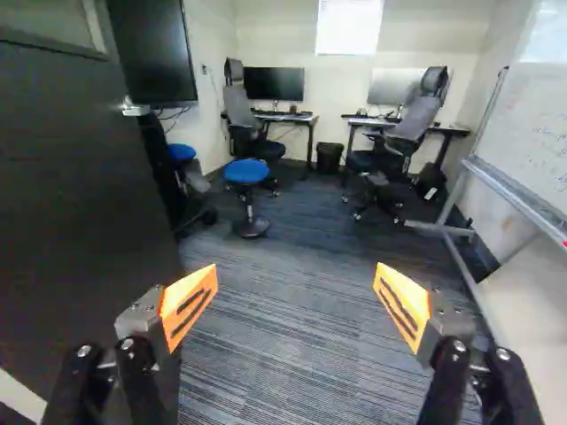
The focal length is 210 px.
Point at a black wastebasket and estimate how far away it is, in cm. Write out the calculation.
Location: (330, 152)
Edges: (330, 142), (330, 173)
Span in the image = 173 - 142 = 31 px
Actual span ≈ 41.8 cm
Distance from the camera = focal length × actual span / span in the image = 210 × 41.8 / 31 = 283.2 cm
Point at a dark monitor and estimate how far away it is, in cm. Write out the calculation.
Location: (264, 83)
Edges: (244, 84), (304, 84)
Span in the image = 304 - 244 = 60 px
Actual span ≈ 78.6 cm
Distance from the camera = focal length × actual span / span in the image = 210 × 78.6 / 60 = 275.1 cm
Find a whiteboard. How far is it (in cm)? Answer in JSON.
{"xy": [523, 142], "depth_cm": 100.8}
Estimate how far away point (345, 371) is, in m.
0.931
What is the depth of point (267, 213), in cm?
206.0
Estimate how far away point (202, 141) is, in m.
2.517
